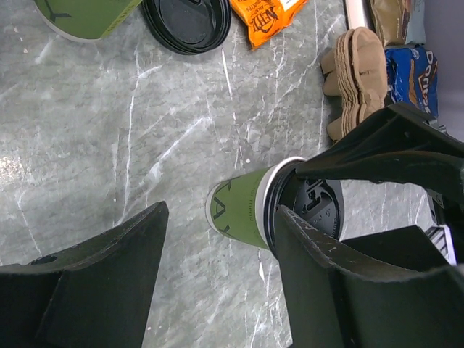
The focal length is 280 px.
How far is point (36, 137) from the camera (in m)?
0.222
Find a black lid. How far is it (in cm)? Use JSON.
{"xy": [191, 27], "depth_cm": 28.9}
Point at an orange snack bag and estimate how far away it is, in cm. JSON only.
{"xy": [266, 17], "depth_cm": 36.0}
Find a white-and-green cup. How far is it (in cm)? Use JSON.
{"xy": [81, 21], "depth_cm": 20.7}
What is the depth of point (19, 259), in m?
0.211
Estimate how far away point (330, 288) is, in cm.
6.7
